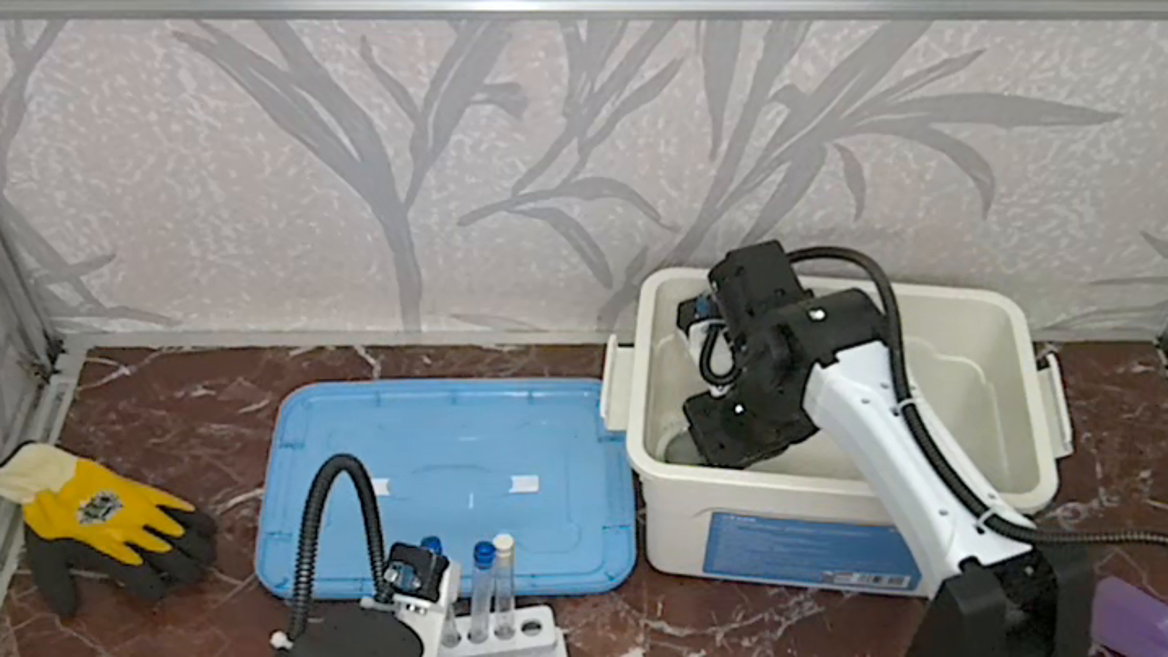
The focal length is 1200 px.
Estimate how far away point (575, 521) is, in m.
1.094
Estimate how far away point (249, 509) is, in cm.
111.0
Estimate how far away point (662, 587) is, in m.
1.058
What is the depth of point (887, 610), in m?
1.036
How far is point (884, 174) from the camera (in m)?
1.151
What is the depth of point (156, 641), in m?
1.027
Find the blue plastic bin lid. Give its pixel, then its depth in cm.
(547, 467), 113.5 cm
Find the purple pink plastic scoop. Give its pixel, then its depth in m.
(1152, 635), 1.019 m
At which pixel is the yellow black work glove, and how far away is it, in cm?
(85, 526), 107.0 cm
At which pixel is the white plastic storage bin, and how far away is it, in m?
(998, 402), 1.040 m
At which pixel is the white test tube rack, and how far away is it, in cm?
(522, 644), 97.3 cm
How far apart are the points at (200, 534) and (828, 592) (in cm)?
56.7
